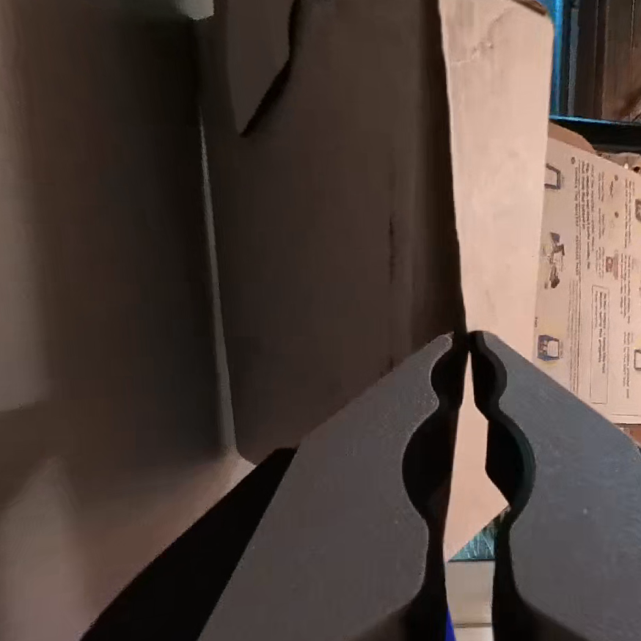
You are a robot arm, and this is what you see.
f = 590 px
If I'm looking through this camera, how far away is pixel (538, 83)?
A: 159 mm
B: 76 mm
C: 708 mm
D: 336 mm
Answer: A
Going by depth from the camera, is pixel (391, 235) the nearer one relative to pixel (576, 479)?
A: No
B: Yes
Answer: A
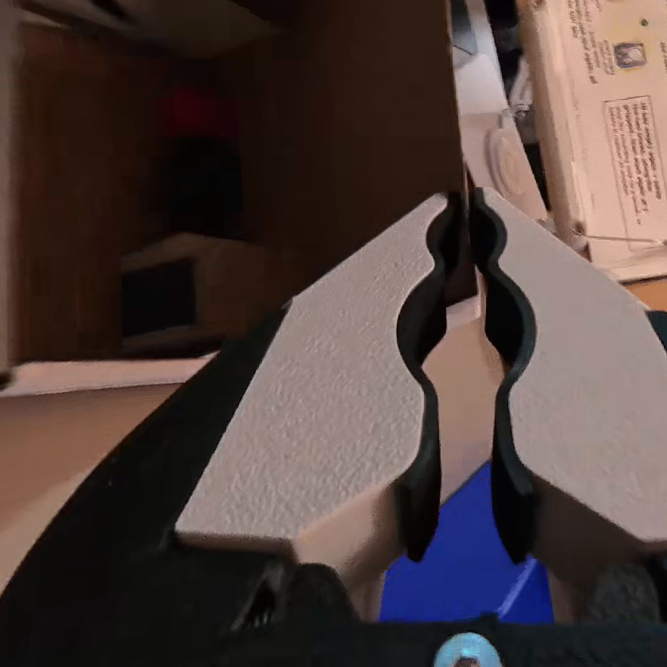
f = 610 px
If I'm looking through this camera, how far away is pixel (365, 80)?
A: 645 mm
B: 195 mm
C: 1173 mm
D: 354 mm
Answer: B
Going by depth from the camera, is pixel (432, 562) the nearer one relative to pixel (289, 82)?
A: No
B: Yes
Answer: A
